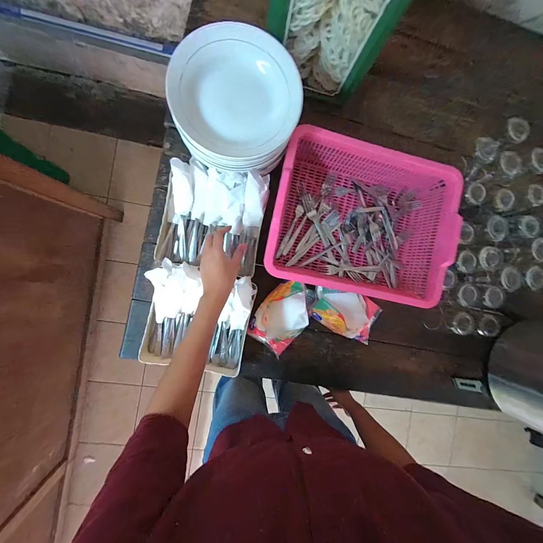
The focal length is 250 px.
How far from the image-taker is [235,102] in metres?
0.431

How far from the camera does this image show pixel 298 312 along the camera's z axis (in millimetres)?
544

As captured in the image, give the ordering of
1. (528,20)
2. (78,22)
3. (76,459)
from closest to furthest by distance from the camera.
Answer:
(528,20), (78,22), (76,459)

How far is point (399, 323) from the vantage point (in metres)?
0.665

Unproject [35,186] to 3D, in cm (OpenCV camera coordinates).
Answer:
(-69.2, -24.9, 71.9)

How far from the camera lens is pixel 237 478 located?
28.2 cm

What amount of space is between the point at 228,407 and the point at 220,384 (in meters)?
0.169

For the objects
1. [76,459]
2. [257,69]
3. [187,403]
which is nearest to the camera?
[187,403]

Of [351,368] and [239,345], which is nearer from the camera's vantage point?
[239,345]

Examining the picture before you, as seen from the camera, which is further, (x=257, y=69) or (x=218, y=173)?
(x=218, y=173)

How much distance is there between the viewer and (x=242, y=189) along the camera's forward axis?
51.4cm

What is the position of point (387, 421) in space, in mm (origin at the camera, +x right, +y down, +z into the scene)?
(656, 847, 1385)

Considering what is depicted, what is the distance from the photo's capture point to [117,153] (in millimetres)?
1189

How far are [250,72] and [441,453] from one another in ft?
6.923

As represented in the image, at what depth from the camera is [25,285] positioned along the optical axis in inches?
29.10

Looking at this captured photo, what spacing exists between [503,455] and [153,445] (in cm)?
200.9

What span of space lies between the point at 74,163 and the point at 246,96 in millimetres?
1220

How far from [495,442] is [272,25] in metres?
2.143

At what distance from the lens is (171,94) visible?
40.9 centimetres

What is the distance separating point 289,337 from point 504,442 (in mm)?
1712

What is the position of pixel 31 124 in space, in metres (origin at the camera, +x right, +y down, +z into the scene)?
(-1.136, -0.698, 1.163)

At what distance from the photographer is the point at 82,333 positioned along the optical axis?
1013mm
